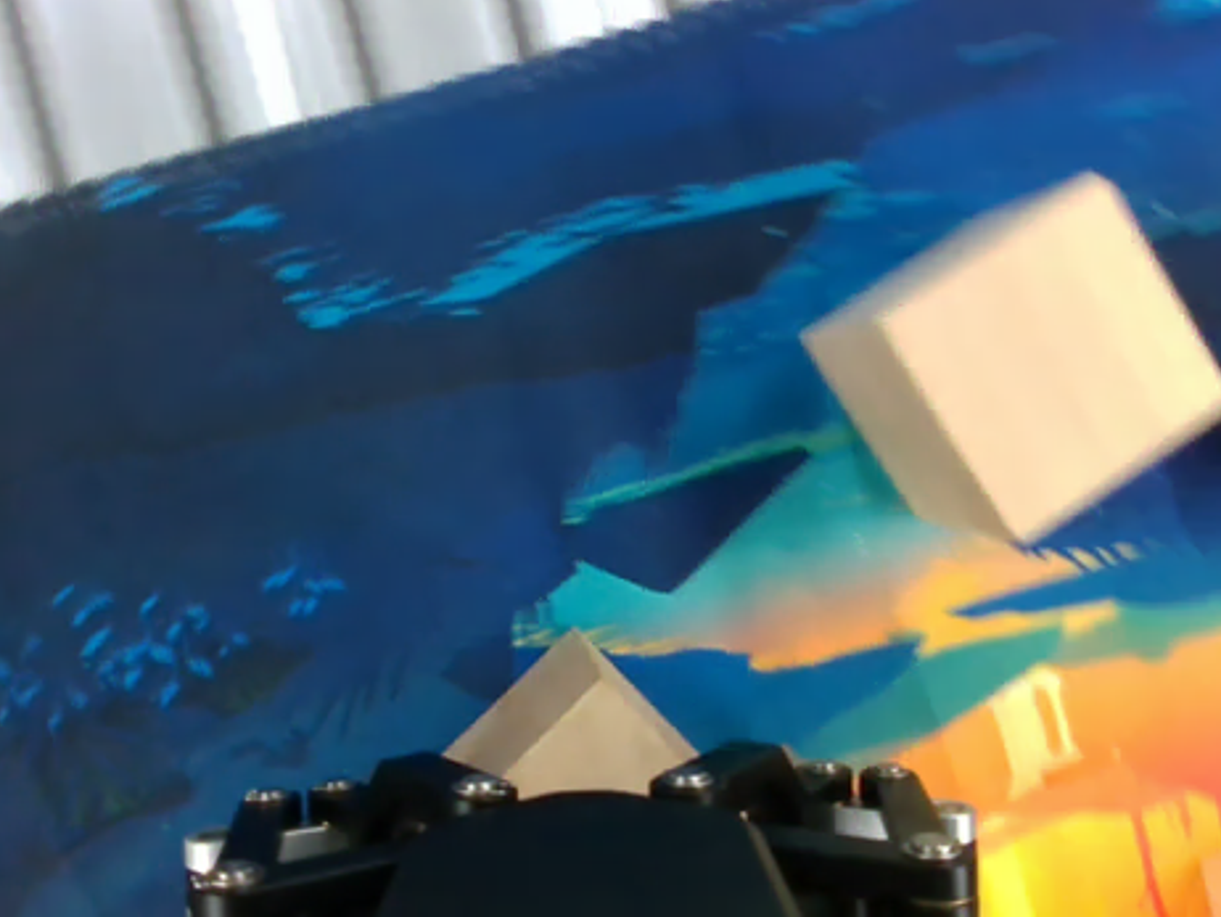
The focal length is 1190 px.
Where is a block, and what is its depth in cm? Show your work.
Position in the image: (1018, 371)
Edges: (882, 461), (1164, 275)
Size in pixels = sqrt((1164 - 882)^2 + (461 - 275)^2) = 338 px
Real size: about 7.9 cm
Distance = focal length * real size / size in pixels = 1190 * 7.9 / 338 = 27.8 cm
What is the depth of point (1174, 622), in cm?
33.0
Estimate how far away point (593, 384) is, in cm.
31.2
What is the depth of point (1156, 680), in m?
0.330
